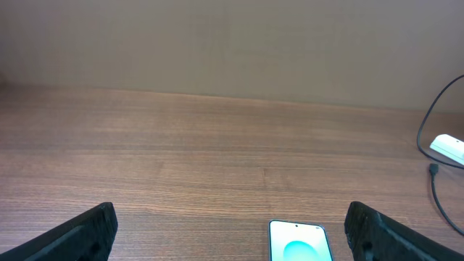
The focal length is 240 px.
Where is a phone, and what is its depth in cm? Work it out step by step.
Location: (299, 240)
Opposite edges: (269, 240), (328, 240)
Size in the image = 328 - 269 = 59 px
Real size ≈ 7.0 cm
Depth = focal length · real size / size in the image = 240 · 7.0 / 59 = 28.5 cm
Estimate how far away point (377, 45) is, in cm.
56.8
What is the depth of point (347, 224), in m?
0.094
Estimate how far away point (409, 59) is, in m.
0.590
